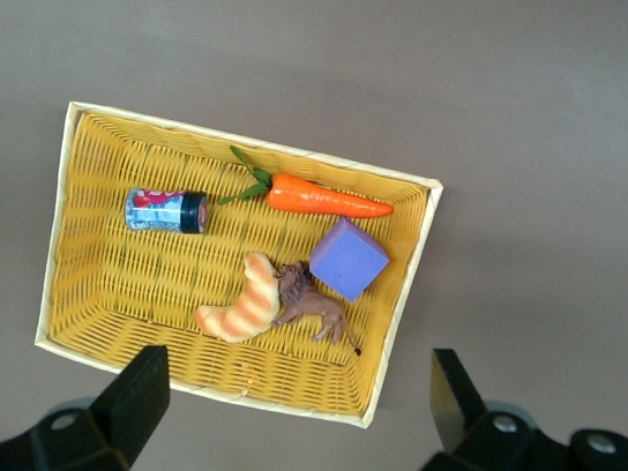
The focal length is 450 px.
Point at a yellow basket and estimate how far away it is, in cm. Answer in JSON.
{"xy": [125, 291], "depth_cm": 53.6}
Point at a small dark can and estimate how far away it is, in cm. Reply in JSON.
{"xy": [152, 210], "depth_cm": 47.3}
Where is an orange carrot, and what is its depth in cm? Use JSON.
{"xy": [291, 193], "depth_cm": 48.7}
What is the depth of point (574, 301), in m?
0.545
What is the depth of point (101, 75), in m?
0.506
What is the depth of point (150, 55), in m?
0.503
